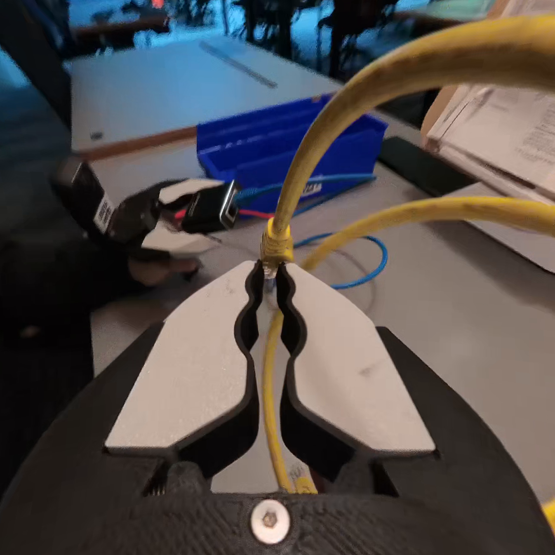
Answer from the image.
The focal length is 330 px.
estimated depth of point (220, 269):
0.49 m.
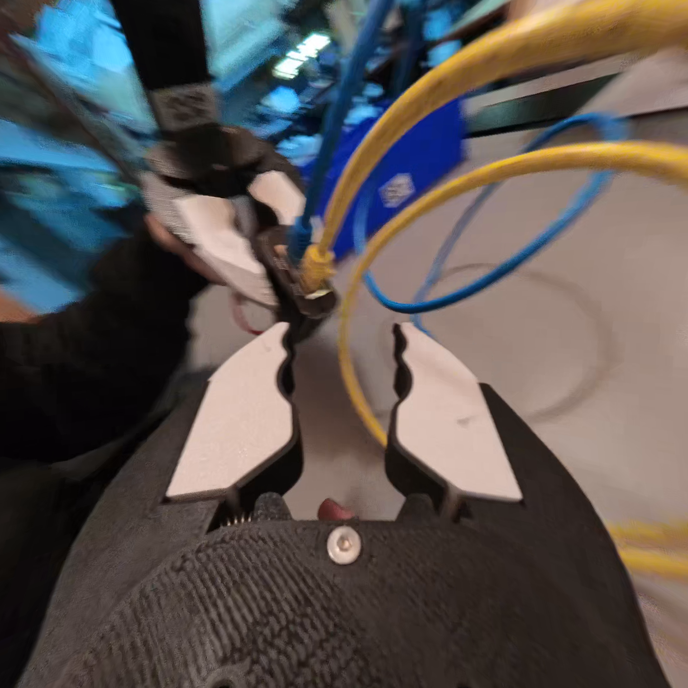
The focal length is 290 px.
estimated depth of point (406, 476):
0.07 m.
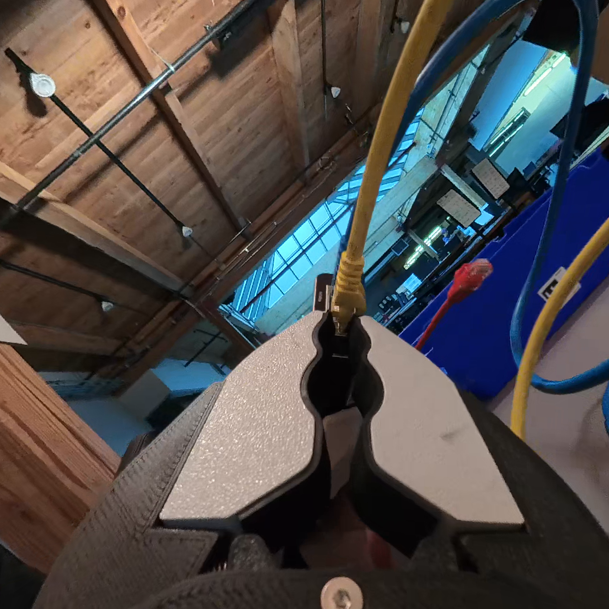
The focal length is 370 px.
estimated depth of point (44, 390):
0.89 m.
